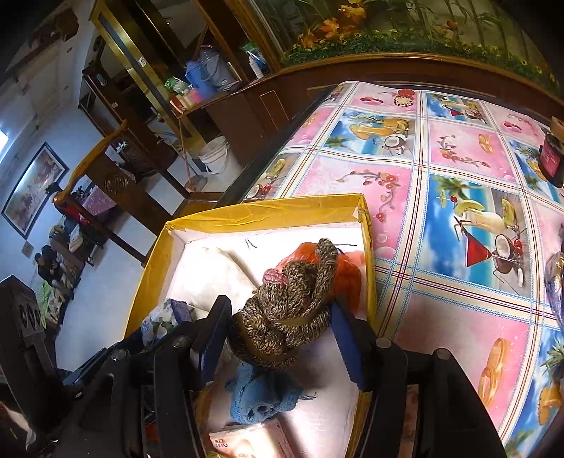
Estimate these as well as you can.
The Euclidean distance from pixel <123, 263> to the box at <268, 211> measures 104 in.
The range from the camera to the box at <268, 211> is 8 in.
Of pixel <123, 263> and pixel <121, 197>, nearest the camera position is pixel <121, 197>.
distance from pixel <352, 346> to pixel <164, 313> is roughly 6 in
